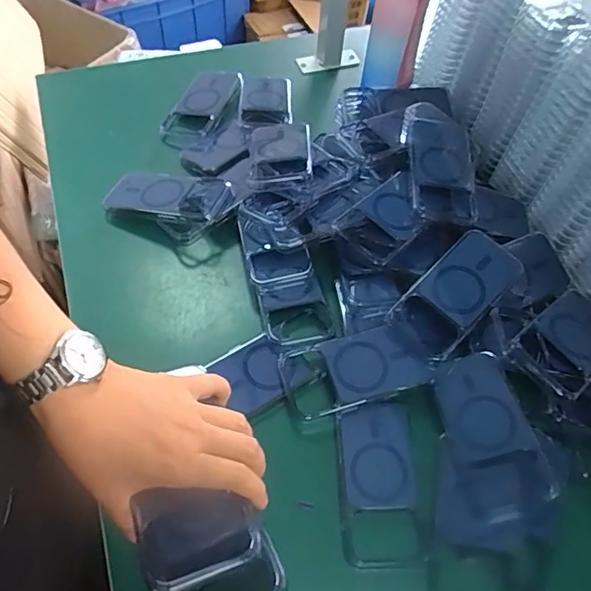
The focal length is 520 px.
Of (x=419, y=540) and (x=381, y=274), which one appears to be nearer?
(x=419, y=540)

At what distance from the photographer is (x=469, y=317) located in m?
0.54

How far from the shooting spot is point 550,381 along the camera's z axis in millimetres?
502

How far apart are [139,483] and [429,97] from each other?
23.34 inches

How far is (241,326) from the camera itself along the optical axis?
561 millimetres

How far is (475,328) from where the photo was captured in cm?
53.7

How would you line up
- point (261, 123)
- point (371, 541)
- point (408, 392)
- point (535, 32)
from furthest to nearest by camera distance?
point (261, 123) → point (535, 32) → point (408, 392) → point (371, 541)

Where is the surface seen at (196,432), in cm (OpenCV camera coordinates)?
(-6.5, 8.9, 34.0)

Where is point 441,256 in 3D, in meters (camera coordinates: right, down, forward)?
(0.159, -0.042, 0.567)

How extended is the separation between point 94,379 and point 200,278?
0.30m

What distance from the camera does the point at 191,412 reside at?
1.144 feet

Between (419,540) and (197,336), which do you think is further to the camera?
(197,336)

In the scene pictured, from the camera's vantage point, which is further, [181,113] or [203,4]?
[203,4]

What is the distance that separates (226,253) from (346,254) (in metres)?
0.15

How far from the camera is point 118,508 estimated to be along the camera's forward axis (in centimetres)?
33.8

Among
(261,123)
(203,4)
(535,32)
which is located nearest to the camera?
(535,32)

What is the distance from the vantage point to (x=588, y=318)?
553mm

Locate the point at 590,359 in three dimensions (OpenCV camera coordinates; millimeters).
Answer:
(284, 62, 501)

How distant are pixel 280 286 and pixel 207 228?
120mm

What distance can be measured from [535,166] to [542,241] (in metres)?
0.10

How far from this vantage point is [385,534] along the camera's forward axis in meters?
0.47

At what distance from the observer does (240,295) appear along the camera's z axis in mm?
584

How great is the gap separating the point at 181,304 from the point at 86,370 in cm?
27.8
